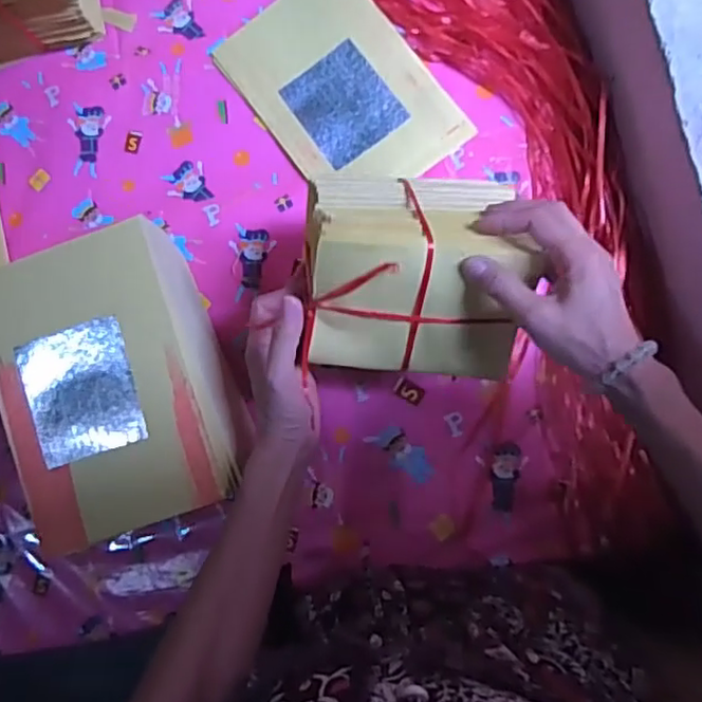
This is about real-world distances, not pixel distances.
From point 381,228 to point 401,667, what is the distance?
27.1cm

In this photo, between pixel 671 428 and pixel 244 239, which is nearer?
pixel 671 428

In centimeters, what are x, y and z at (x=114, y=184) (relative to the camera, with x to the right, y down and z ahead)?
(-24.7, -17.4, 65.7)

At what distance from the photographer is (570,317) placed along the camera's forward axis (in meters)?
0.444

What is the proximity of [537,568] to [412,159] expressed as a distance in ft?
1.259

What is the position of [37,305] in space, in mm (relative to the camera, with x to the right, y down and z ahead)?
(-256, -38, 516)

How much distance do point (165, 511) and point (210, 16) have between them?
496 mm

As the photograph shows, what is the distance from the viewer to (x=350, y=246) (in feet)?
1.505

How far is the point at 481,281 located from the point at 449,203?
0.080 meters

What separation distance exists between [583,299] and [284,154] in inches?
13.57

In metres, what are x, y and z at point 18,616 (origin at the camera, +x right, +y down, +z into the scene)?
(-0.331, 0.261, 0.649)

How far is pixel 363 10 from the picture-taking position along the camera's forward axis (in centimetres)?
64.6

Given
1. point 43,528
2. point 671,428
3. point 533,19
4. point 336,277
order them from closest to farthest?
point 671,428 < point 336,277 < point 43,528 < point 533,19

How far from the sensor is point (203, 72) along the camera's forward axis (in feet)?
2.163

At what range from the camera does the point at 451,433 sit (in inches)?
25.36

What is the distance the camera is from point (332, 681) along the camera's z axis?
1.068ft

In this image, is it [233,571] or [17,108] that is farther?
[17,108]

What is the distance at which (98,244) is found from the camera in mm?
522

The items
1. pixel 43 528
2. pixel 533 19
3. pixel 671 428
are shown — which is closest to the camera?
pixel 671 428

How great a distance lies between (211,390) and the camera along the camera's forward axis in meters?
0.527

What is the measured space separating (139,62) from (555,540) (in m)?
0.617

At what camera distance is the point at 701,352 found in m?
0.579
